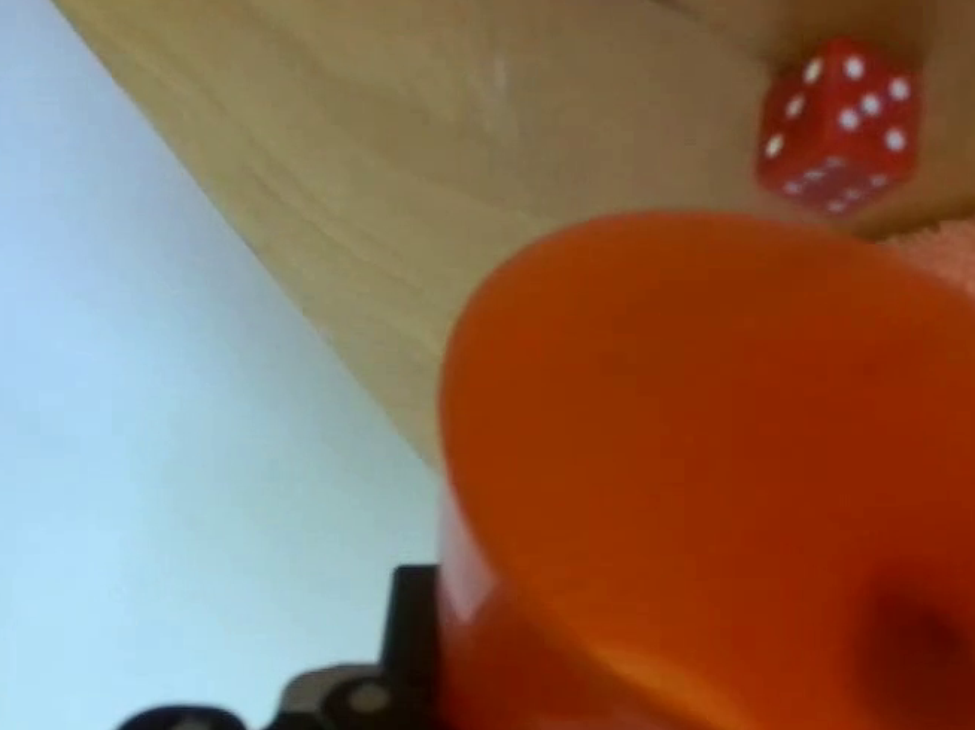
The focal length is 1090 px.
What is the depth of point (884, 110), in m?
0.140
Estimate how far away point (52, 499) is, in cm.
51.1
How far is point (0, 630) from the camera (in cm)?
51.0
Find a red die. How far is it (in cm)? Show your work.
Pixel: (846, 102)
Edge pixels: (763, 117), (917, 135)
Span in the image = sqrt((917 - 763)^2 + (135 - 117)^2) = 155 px
True span: about 2.0 cm
Depth = focal length * true span / span in the image = 1090 * 2.0 / 155 = 14.1 cm
